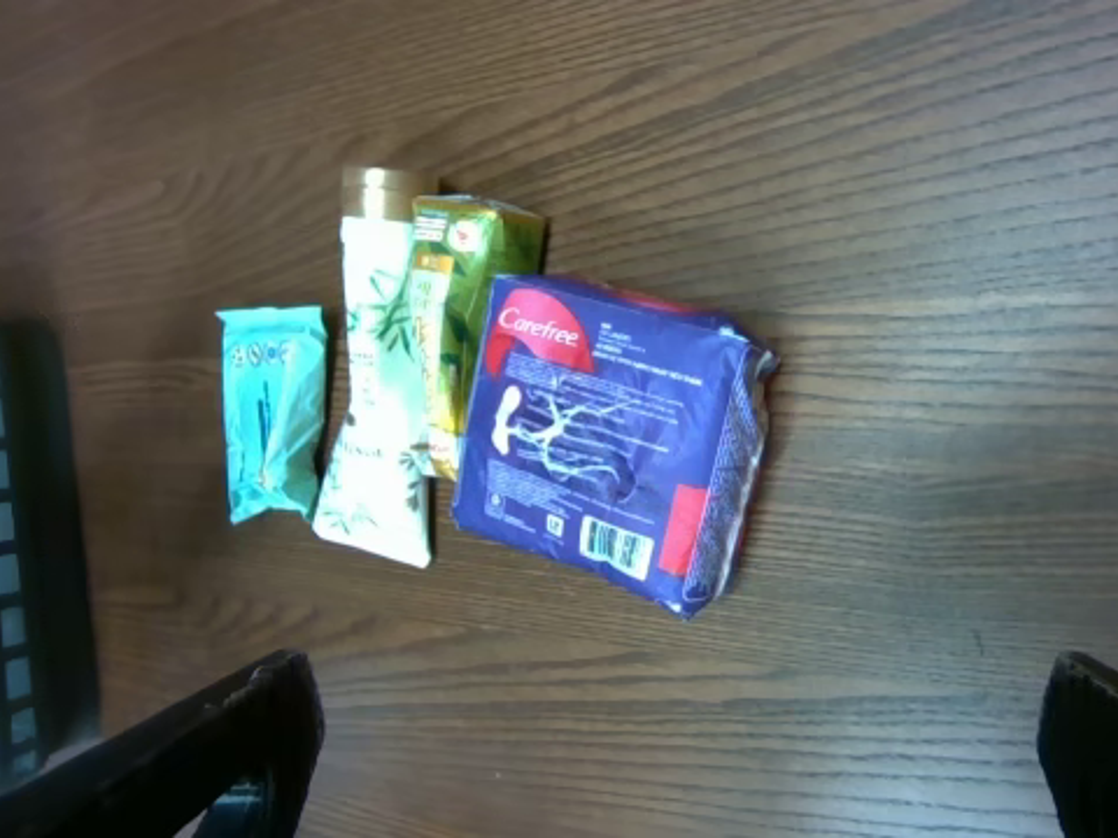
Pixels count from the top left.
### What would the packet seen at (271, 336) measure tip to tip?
11.9 centimeters

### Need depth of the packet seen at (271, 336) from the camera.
44.1 centimeters

